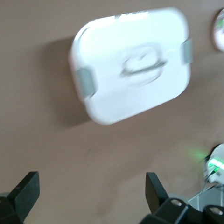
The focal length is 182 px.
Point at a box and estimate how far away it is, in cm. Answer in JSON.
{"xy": [133, 63], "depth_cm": 44.6}
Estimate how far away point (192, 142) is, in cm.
85.0
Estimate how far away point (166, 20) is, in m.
0.46
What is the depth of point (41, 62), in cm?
49.8
